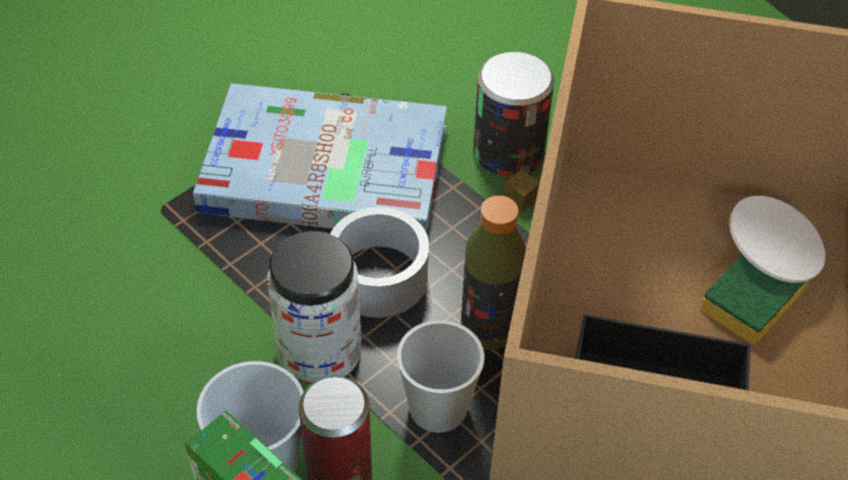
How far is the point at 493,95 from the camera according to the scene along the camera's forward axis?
1.147 m

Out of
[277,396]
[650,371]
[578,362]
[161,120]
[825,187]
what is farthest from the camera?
[161,120]

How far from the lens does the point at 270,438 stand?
3.367 feet

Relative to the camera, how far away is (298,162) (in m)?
1.195

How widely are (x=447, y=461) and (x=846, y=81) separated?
19.21 inches

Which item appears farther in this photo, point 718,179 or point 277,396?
point 718,179

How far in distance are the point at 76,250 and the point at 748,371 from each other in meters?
0.631

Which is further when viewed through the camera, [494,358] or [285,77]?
[285,77]

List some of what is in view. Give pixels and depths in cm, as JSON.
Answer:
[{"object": "block", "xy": [522, 190], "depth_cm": 118.2}]

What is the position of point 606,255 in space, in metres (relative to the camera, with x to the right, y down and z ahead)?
(0.175, 0.015, 1.158)

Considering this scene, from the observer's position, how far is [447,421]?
40.08 inches

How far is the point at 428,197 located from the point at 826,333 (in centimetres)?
39.1

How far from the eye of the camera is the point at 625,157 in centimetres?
120.5

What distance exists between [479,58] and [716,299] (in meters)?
0.409

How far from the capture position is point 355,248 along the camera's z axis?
1.155 meters

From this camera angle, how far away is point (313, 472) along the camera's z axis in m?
0.940

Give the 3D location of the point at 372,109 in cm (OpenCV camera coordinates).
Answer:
(-5.3, -13.5, 124.4)

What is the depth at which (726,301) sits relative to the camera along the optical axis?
1093 mm
